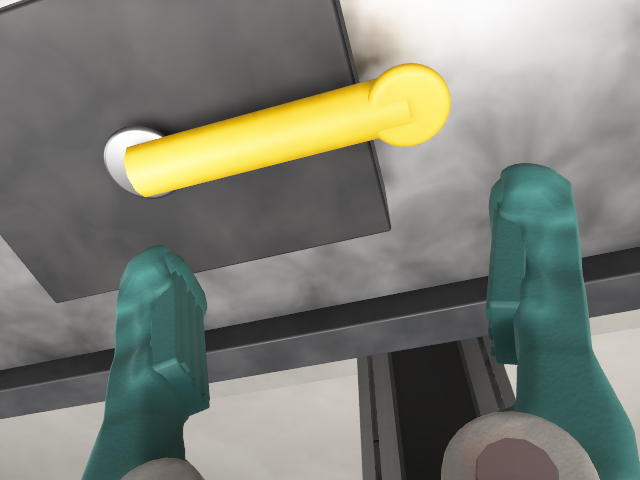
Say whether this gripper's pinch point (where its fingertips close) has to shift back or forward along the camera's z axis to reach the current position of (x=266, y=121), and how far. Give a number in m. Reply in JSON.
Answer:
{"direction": "forward", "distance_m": 0.093}

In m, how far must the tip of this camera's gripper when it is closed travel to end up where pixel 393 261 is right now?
0.239

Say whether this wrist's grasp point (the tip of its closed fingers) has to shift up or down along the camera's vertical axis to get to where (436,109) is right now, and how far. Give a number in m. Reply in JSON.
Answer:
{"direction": "up", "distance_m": 0.055}

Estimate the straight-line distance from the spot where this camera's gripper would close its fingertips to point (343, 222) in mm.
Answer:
154

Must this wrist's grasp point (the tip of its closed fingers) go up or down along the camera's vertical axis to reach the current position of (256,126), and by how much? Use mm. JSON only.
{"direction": "up", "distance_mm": 50}

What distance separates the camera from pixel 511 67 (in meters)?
0.273

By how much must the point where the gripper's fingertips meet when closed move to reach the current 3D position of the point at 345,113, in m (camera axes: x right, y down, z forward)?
(0.007, -0.054, 0.087)

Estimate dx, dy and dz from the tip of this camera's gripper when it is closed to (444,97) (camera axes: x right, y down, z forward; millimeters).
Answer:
(48, -59, 82)

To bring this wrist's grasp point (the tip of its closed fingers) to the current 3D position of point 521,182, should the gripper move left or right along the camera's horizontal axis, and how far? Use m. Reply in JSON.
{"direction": "right", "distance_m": 0.037}

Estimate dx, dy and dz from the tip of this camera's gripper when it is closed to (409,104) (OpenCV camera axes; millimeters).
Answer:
(33, -57, 84)

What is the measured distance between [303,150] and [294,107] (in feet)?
0.062

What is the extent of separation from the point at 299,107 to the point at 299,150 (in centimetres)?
1.8

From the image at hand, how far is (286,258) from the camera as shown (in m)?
0.357

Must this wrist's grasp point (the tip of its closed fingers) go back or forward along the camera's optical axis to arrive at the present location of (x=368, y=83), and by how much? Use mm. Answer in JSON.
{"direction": "forward", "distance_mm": 88}

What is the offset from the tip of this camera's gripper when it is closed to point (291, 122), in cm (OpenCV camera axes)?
(-1.6, -5.1, 9.1)

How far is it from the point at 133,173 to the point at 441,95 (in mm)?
141

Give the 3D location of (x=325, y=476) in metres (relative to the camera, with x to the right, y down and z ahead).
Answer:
(0.021, 0.911, 1.911)

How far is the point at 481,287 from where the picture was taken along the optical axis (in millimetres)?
353

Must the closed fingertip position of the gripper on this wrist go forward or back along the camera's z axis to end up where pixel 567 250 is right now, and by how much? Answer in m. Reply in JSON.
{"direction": "back", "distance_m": 0.034}

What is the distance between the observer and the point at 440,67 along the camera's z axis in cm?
27.4
